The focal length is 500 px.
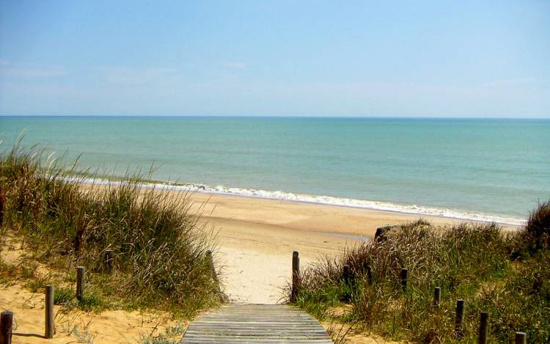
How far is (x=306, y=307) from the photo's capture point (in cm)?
794

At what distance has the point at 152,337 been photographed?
20.0 ft

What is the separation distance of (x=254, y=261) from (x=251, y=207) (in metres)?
9.85

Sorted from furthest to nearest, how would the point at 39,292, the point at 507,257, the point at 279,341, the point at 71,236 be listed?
the point at 507,257 → the point at 71,236 → the point at 39,292 → the point at 279,341

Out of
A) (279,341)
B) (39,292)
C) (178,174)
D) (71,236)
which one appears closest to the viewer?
(279,341)

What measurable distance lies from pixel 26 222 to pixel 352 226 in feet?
44.0

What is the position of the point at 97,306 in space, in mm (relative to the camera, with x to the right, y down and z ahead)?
(-2429, 1841, 6840)

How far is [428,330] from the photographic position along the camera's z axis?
21.8 ft

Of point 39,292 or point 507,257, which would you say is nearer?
point 39,292

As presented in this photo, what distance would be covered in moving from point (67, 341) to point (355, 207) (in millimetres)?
20252

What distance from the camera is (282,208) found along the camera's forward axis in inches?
939

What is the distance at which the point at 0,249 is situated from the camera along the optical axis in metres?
7.95

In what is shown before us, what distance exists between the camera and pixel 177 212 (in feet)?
29.3

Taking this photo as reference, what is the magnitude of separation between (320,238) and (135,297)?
11.0 meters

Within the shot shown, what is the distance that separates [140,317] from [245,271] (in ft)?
20.8

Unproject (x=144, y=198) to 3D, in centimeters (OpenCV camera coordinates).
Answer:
(-234, 47, 897)

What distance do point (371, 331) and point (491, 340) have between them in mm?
1523

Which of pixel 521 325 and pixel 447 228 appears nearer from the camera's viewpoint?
pixel 521 325

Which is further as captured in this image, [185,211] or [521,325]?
[185,211]

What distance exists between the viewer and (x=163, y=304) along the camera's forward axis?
24.3 feet

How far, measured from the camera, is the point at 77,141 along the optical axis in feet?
227

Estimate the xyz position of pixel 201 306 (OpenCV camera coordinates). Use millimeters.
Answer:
(-1132, 2062, 7660)

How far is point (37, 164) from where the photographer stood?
1008 centimetres
